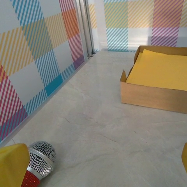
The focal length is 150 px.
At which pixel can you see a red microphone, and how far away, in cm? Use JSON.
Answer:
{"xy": [40, 160], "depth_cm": 20.7}

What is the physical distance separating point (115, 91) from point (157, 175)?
0.703 ft

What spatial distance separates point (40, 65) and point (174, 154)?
39.1 cm

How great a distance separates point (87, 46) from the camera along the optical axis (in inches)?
25.68

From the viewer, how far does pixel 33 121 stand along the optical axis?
1.102 ft

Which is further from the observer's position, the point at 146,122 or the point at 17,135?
the point at 17,135

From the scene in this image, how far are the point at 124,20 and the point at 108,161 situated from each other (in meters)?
0.498

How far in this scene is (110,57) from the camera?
556 millimetres

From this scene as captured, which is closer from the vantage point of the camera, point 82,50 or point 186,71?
point 186,71

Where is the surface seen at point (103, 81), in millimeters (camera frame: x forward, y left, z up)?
(426, -27, 33)

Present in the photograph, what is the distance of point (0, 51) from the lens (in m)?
0.333

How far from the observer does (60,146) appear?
0.889ft

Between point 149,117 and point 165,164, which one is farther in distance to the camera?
point 149,117

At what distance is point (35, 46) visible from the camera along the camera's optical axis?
417 millimetres

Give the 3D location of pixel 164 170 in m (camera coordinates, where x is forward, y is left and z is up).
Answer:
(0.209, -0.101, -0.110)

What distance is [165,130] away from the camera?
265mm

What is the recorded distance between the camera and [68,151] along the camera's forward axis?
0.856ft

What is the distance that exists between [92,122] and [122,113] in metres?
0.065
